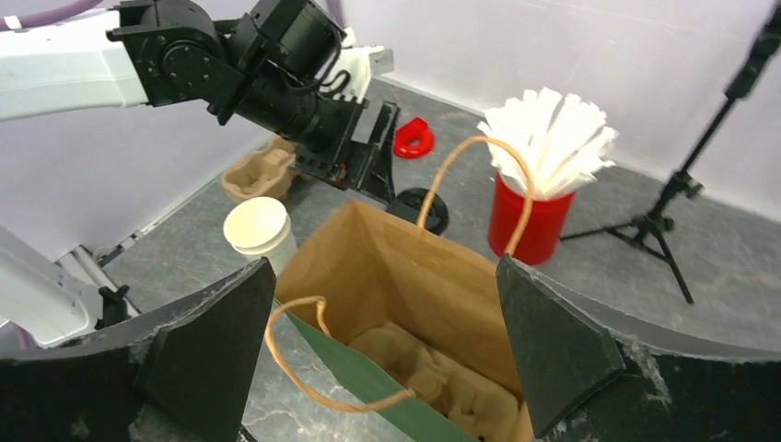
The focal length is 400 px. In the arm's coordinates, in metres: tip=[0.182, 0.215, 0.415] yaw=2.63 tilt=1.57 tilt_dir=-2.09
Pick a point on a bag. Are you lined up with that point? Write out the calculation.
Bag: at (405, 284)
Going straight down, the gripper lands: below the image
Error right in the image ≈ -0.011 m
Error up in the image ≈ 0.137 m
Image right, in the arm's axes = (cos(yaw), sin(yaw)) = (cos(2.63), sin(2.63)) = (-0.872, 0.490)
Image up, in the arm's axes = (-sin(yaw), cos(yaw)) = (-0.490, -0.872)
Move = error right × image right + error up × image up = -0.011 × (-0.872, 0.490) + 0.137 × (-0.490, -0.872) = (-0.058, -0.125) m
New position = tip + move = (0.182, 0.215) + (-0.058, -0.125) = (0.124, 0.090) m
Distance to move = √((-0.058)² + (-0.125)²) = 0.138 m
Lined up (within 0.02 m)? 0.138 ≥ 0.02, so no
